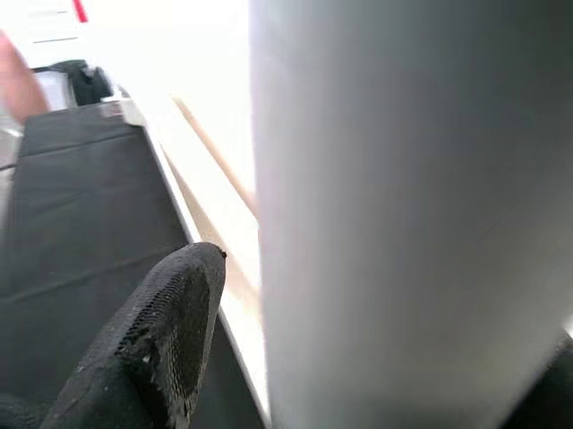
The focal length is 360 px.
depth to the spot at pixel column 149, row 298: 0.068 m.
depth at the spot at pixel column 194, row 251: 0.093 m.
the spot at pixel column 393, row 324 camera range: 0.077 m.
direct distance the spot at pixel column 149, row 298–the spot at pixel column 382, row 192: 0.048 m.
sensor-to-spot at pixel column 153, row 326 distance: 0.063 m.
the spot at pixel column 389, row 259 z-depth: 0.072 m.
